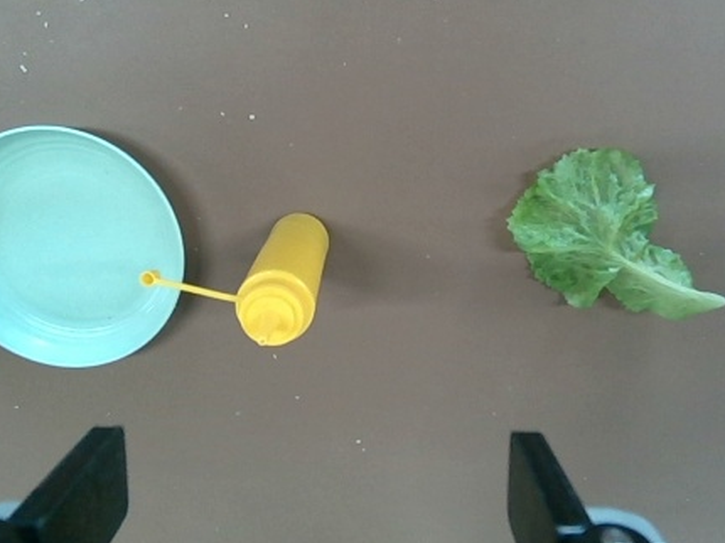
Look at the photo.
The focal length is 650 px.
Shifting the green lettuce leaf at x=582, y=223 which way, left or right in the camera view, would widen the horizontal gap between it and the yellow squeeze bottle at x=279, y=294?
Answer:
right
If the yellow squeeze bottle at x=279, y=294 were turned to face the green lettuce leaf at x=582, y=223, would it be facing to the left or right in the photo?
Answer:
right
